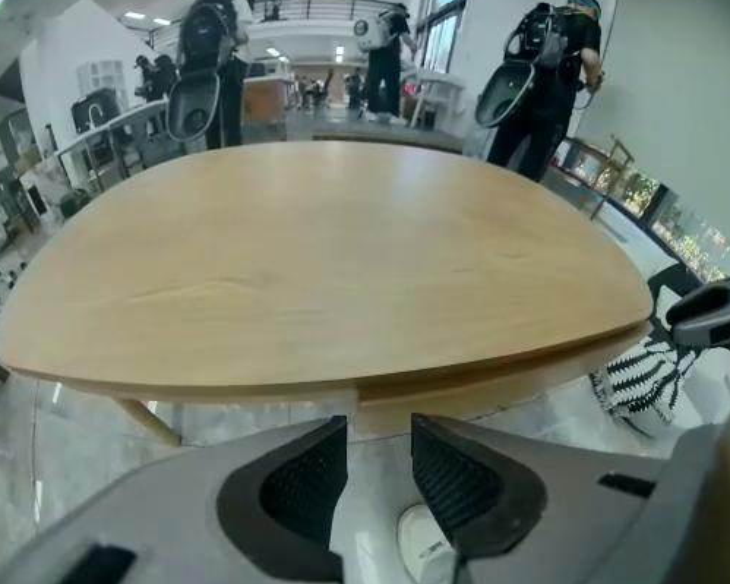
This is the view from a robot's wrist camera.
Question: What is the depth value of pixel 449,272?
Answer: Approximately 138 mm

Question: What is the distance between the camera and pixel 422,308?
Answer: Approximately 115 mm

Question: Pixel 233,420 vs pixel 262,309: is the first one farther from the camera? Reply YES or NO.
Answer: YES

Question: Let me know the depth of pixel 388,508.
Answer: Approximately 330 mm

